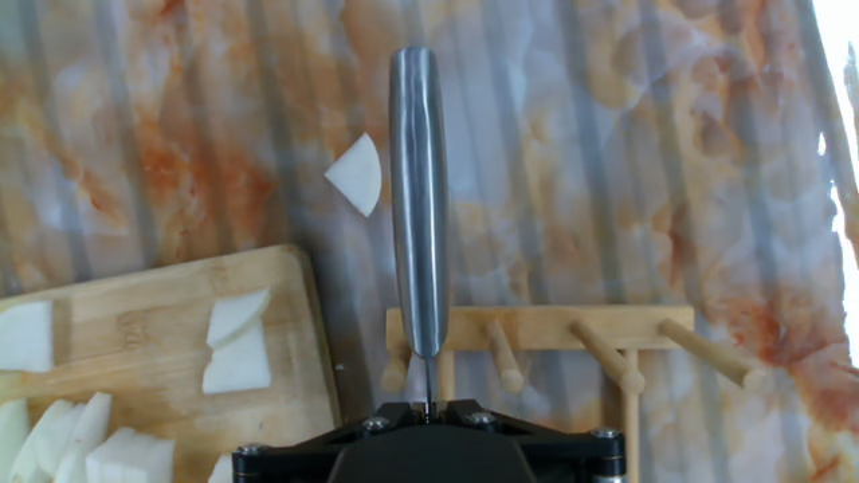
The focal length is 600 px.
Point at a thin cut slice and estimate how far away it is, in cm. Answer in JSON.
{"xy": [236, 310], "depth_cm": 30.4}
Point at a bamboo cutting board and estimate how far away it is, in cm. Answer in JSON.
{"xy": [132, 353], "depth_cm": 31.4}
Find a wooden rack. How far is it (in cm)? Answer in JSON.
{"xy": [595, 324], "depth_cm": 31.3}
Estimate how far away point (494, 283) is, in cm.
32.5
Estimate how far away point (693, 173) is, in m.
0.32
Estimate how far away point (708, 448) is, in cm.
32.8
